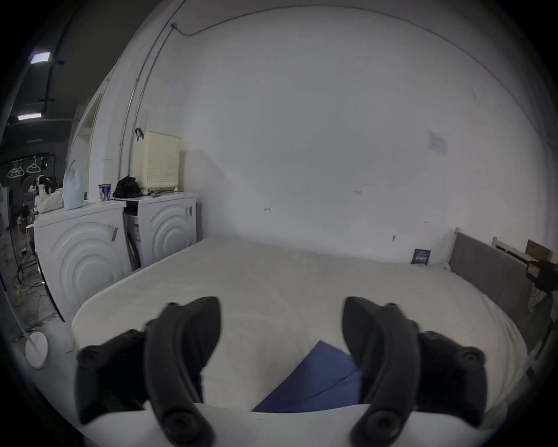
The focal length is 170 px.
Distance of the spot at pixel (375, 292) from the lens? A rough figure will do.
Approx. 0.7m
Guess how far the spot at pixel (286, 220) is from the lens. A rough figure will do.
Approx. 1.2m
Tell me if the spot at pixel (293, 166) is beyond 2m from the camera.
No
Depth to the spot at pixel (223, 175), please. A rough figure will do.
Approx. 1.3m
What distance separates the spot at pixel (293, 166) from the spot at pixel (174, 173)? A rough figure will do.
Approx. 1.0m
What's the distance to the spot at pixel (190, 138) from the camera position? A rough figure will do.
Approx. 1.3m
